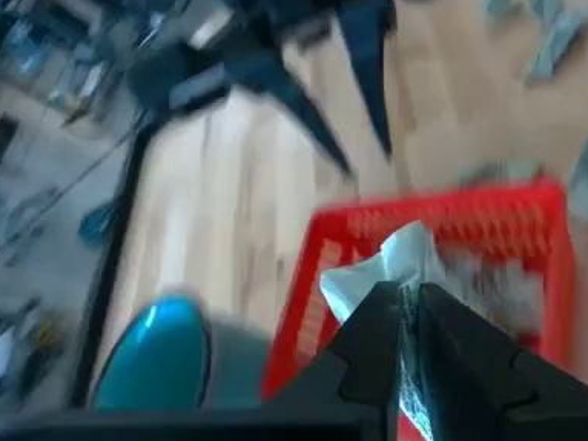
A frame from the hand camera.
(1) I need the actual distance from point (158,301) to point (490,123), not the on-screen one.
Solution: Approximately 23.0 cm.
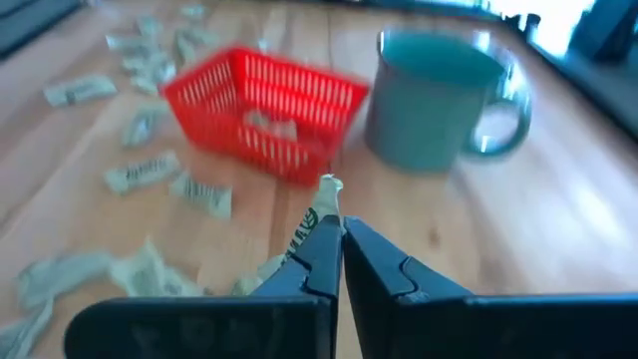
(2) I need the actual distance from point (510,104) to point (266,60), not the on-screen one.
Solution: Approximately 22.3 cm.
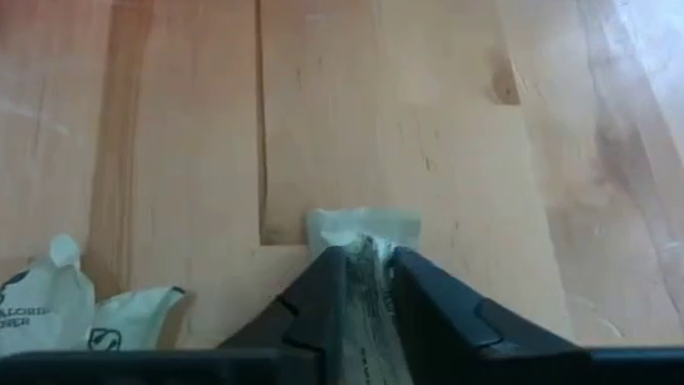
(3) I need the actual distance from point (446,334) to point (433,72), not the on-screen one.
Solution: Approximately 9.4 cm.
